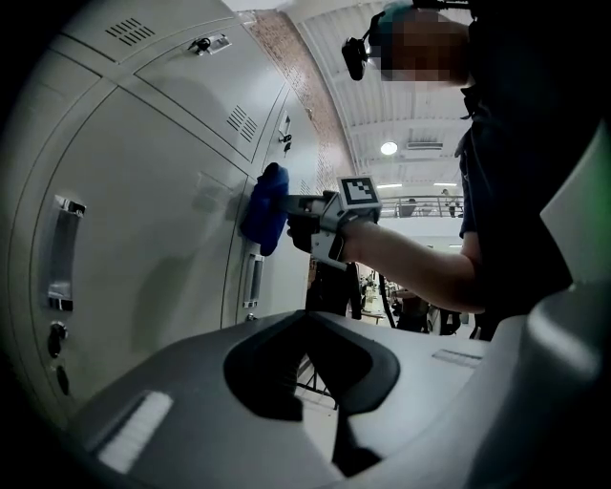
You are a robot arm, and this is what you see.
distance the point at (349,138) and the point at (422,140)
(in metres) -> About 2.50 m.
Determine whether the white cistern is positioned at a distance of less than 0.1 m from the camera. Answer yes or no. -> No white cistern in view.
What's farther from the viewpoint: the point at (201,231) or the cloth? -> The cloth.
